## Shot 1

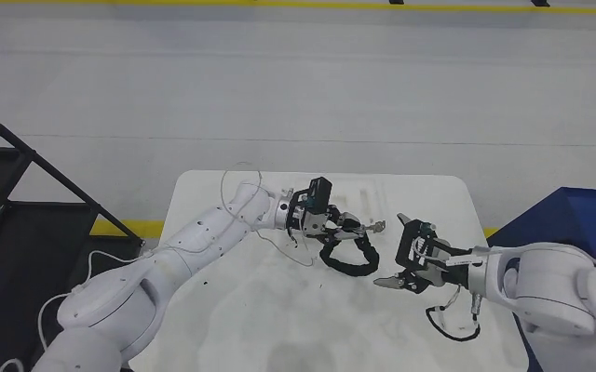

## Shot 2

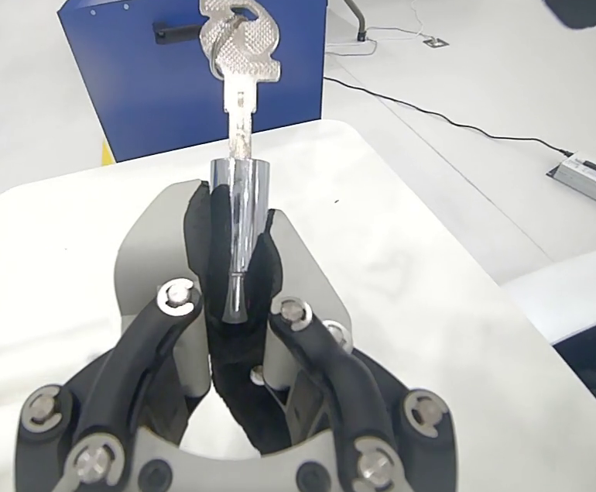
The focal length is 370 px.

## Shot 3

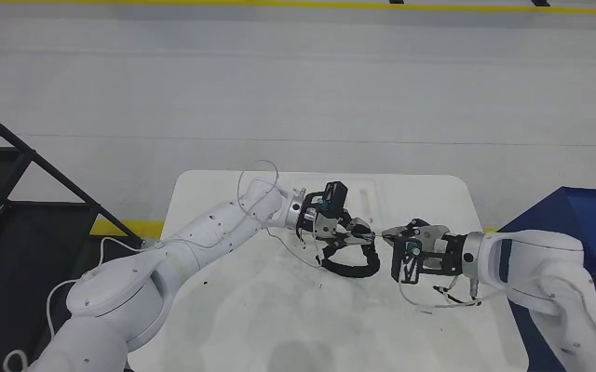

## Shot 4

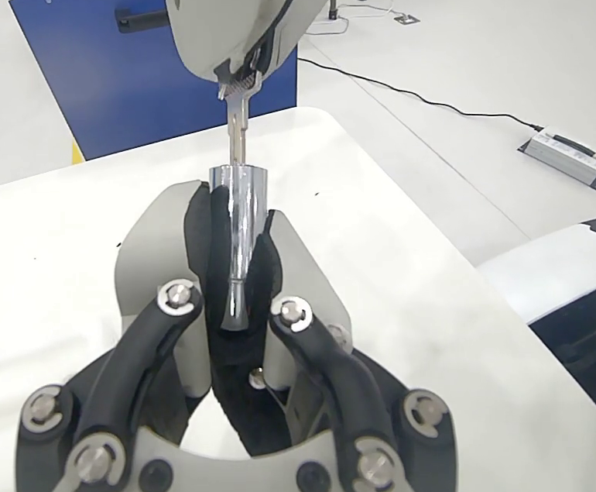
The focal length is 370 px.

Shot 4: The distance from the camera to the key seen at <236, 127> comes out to 123 mm.
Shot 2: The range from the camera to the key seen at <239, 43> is 121 mm.
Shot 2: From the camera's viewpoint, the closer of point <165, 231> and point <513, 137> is point <165, 231>.
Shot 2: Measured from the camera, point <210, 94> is 597 mm away.
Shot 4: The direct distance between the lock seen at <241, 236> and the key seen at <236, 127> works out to 40 mm.
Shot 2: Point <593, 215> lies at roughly 1363 mm from the camera.
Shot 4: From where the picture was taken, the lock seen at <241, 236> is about 111 mm away.
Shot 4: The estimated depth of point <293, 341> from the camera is 84 mm.
